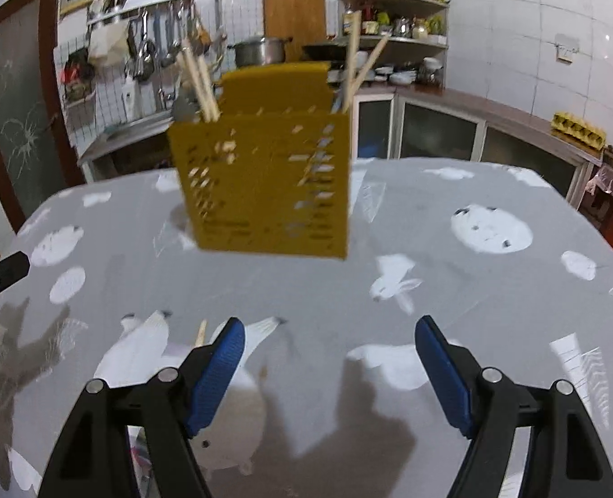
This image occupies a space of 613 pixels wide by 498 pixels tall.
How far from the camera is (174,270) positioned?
0.249m

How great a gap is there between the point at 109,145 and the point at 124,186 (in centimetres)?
57.7

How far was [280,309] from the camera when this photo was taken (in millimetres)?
210

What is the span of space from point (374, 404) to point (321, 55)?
1516 millimetres

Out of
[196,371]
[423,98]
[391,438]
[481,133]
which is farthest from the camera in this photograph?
[423,98]

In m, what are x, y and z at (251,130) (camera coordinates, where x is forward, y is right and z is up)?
(0.190, -0.042, 0.087)

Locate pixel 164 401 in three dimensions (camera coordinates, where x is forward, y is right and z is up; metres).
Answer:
(0.061, -0.040, -0.042)

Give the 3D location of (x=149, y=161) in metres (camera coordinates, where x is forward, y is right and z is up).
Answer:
(0.943, -0.633, 0.343)

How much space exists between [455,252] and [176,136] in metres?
0.275

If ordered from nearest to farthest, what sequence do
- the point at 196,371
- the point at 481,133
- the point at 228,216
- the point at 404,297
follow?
the point at 196,371 < the point at 404,297 < the point at 228,216 < the point at 481,133

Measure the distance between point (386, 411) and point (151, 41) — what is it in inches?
59.07

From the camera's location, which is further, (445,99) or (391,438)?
(445,99)

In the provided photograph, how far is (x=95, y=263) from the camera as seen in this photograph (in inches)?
10.34

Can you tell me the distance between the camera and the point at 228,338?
10.0cm

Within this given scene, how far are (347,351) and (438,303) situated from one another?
85 millimetres

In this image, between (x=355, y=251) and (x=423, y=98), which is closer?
(x=355, y=251)

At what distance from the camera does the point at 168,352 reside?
18.1 cm

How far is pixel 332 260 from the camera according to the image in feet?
0.815

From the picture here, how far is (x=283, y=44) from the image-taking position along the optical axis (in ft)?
3.430

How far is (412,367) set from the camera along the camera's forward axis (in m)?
0.163

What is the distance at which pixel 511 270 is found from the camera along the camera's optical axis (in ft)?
0.712

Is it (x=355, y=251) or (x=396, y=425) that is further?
(x=355, y=251)

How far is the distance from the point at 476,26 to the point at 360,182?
176.8 centimetres
